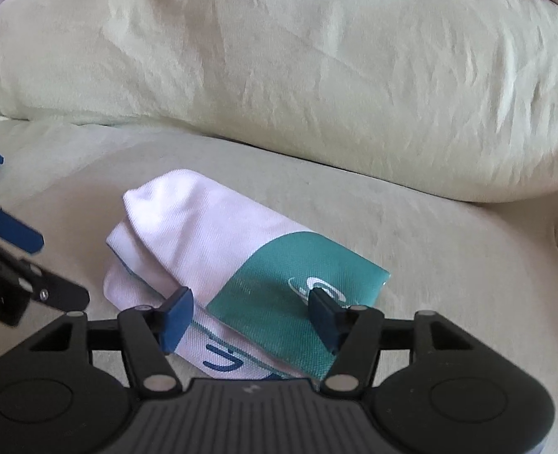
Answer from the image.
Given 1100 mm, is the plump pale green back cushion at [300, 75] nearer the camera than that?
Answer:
yes
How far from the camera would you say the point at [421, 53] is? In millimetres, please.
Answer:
373 mm
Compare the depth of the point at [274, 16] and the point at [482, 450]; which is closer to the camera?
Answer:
the point at [482, 450]
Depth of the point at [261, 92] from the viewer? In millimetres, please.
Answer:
475 mm
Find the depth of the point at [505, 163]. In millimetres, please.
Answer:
391 mm
